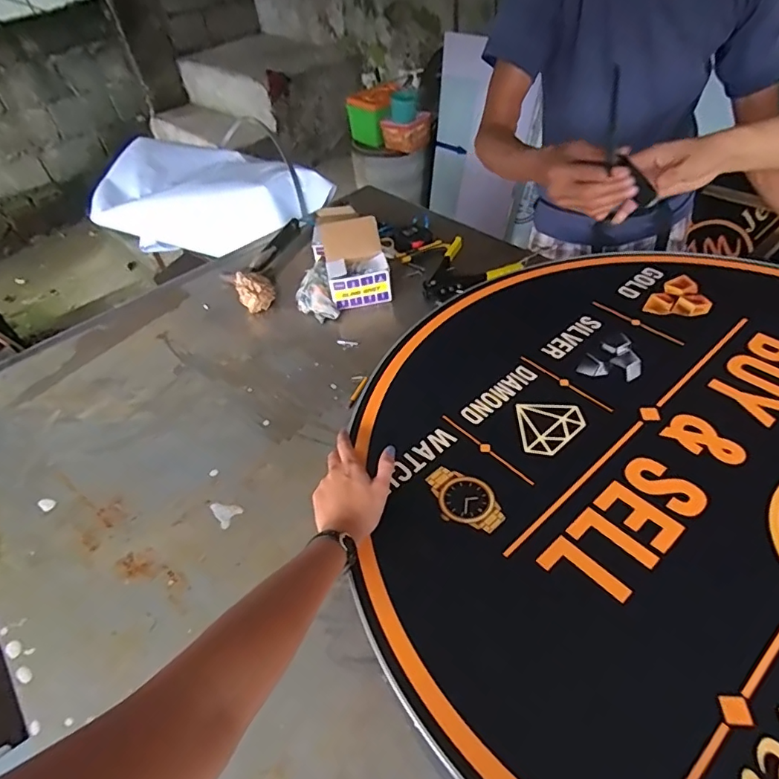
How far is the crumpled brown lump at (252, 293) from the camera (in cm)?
115.2
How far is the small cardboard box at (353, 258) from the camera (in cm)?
115.3
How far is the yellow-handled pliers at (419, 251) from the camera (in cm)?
123.1
